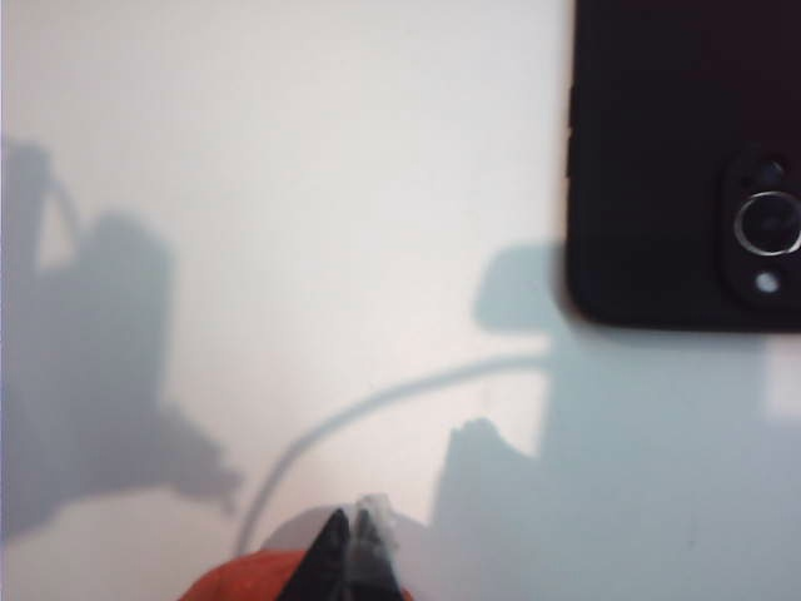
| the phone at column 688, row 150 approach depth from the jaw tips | 73 millimetres. |
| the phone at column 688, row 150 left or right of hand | Right. |
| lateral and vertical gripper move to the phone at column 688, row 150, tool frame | Right: 74 millimetres, up: 41 millimetres. |
